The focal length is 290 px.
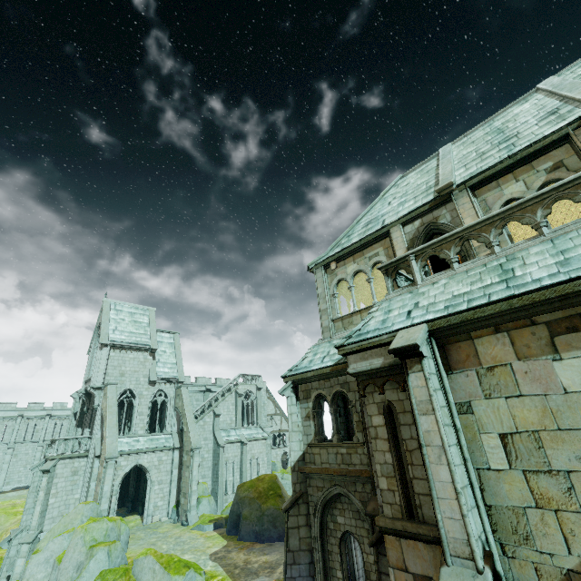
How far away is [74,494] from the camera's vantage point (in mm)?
23969

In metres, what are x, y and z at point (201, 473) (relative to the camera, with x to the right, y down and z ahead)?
(-9.60, 19.84, 31.52)

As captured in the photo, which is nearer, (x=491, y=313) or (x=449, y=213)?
(x=491, y=313)

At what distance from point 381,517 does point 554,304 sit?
5998mm

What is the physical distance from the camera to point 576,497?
4812 millimetres

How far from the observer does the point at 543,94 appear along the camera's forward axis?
1236 centimetres

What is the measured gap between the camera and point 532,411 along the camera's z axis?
546cm

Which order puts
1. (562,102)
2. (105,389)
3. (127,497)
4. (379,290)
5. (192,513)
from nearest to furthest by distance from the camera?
(562,102), (379,290), (192,513), (105,389), (127,497)

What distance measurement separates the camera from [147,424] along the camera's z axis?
28.9 m

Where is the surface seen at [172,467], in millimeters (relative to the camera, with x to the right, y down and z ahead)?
(-11439, 17269, 28266)

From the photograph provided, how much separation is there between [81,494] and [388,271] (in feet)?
100

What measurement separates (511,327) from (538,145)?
698 cm

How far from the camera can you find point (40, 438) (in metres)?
49.1

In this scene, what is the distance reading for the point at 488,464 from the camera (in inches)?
226

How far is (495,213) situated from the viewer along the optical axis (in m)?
7.49

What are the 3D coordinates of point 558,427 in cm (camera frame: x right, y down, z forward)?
(477, 243, 516)

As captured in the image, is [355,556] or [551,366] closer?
[551,366]

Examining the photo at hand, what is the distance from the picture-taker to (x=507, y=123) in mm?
12531

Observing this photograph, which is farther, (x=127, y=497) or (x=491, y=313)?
(x=127, y=497)

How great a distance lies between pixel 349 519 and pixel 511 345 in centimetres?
828

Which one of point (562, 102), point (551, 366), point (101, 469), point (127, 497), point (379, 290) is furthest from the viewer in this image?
point (127, 497)

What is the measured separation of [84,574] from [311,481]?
46.7ft

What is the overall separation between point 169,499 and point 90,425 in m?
10.6
